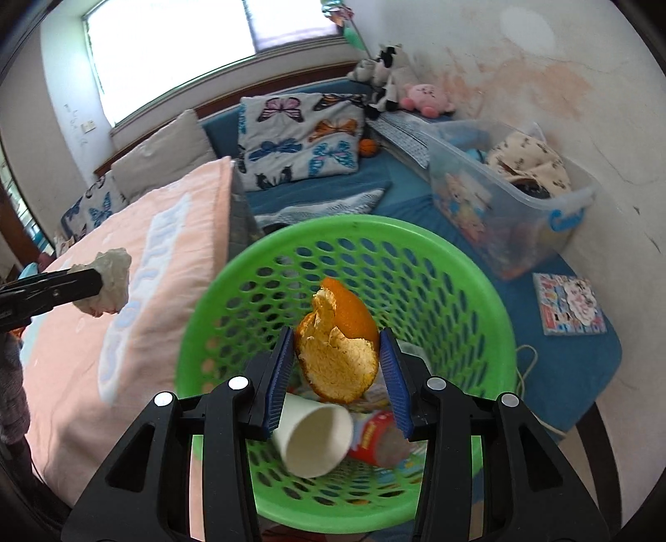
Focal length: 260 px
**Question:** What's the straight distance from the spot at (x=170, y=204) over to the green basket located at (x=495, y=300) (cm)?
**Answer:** 54.3 centimetres

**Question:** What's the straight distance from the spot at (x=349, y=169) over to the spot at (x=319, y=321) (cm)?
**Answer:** 96.0 centimetres

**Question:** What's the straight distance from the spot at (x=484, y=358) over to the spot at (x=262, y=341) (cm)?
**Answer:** 23.5 centimetres

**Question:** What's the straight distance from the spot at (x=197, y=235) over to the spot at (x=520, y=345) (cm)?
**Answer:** 60.0 centimetres

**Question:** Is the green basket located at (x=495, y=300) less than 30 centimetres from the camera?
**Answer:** Yes

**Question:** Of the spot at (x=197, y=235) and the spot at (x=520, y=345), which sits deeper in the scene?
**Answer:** The spot at (x=520, y=345)

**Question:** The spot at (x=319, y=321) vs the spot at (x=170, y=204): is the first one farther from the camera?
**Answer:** No

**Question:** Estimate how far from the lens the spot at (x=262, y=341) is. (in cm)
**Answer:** 28.6 centimetres

